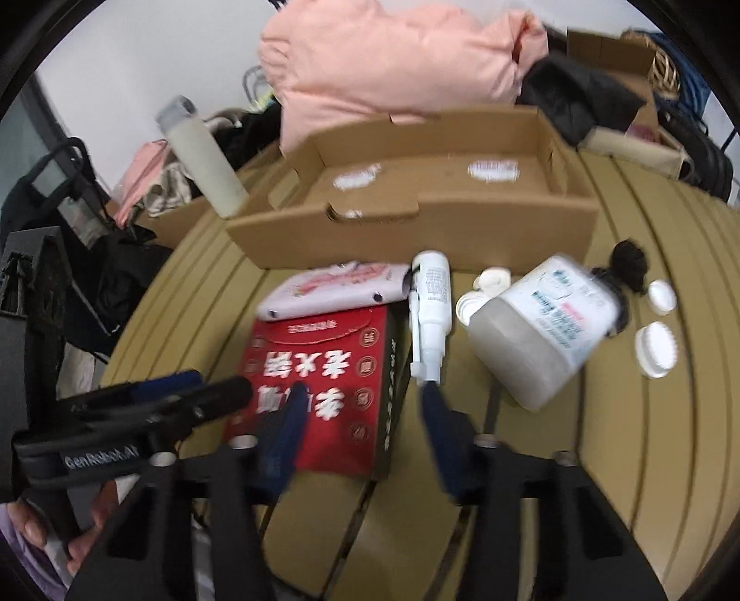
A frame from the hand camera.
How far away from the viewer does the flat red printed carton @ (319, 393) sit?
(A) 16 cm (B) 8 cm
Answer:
A
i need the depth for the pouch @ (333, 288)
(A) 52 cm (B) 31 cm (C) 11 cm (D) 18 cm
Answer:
D
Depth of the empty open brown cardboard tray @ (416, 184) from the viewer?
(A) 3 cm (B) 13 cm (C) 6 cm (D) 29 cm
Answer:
D
